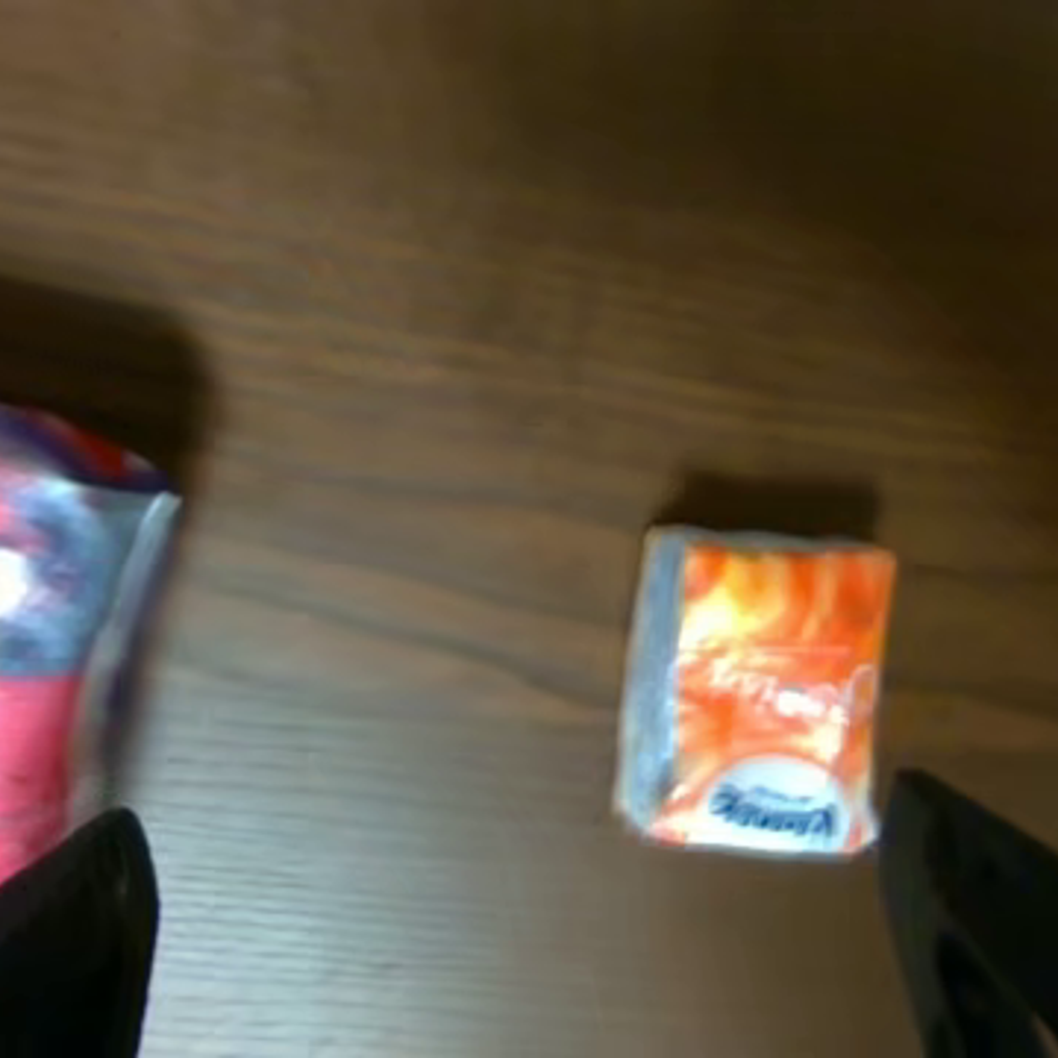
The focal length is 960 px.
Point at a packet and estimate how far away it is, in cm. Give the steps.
Location: (762, 606)
Edge pixels: (741, 851), (768, 535)
Size in pixels = sqrt((768 - 741)^2 + (851 - 535)^2) = 317 px
Actual size ≈ 7.2 cm
Depth = focal length * actual size / size in pixels = 960 * 7.2 / 317 = 21.8 cm
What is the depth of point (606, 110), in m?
0.23
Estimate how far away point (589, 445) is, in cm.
23.4
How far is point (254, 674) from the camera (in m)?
0.23
